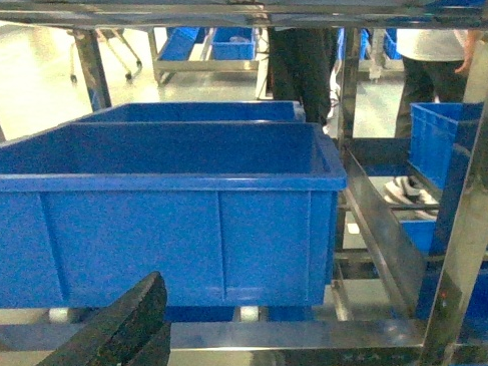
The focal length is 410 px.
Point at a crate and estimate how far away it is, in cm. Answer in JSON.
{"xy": [222, 206], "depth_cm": 44.1}
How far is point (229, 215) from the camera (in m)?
0.447
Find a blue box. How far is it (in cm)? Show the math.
Location: (276, 110)
Edge pixels: (94, 112), (303, 111)
Span in pixels = √((303 - 94)² + (112 - 111)²) = 209 px
Physical span ≈ 45.2 cm
Distance = focal length · physical span / span in pixels = 410 · 45.2 / 209 = 88.7 cm
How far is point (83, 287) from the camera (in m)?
0.481
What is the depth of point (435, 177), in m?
0.973
